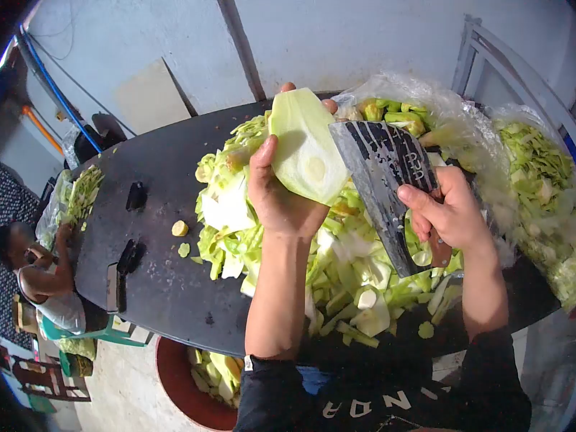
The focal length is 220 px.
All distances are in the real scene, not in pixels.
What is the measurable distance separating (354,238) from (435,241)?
0.160m

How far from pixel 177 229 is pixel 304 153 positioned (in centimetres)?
43.6

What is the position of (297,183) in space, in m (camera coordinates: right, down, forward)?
(0.009, -0.031, 0.211)

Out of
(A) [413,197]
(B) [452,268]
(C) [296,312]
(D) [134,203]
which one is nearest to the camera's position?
(A) [413,197]

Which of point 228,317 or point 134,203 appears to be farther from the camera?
point 134,203

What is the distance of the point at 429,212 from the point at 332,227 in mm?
199

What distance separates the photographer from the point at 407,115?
461 millimetres

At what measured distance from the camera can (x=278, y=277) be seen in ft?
0.841

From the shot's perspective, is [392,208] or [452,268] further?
[452,268]

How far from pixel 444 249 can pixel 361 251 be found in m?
0.160

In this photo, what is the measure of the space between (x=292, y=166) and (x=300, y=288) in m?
0.160

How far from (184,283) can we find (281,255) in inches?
13.58

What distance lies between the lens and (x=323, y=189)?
0.215 m

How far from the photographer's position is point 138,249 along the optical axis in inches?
21.07

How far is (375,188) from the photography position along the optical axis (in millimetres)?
214

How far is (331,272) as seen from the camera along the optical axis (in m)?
0.375

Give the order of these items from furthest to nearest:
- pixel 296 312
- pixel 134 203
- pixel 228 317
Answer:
pixel 134 203 > pixel 228 317 > pixel 296 312

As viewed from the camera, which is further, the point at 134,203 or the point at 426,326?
the point at 134,203

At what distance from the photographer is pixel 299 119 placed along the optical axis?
0.195m

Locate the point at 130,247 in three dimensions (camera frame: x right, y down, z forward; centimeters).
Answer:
(-48.2, 9.5, 54.1)

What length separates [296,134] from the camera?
7.81 inches

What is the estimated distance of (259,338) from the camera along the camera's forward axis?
27.4cm

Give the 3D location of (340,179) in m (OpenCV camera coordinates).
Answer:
(0.052, -0.036, 0.214)
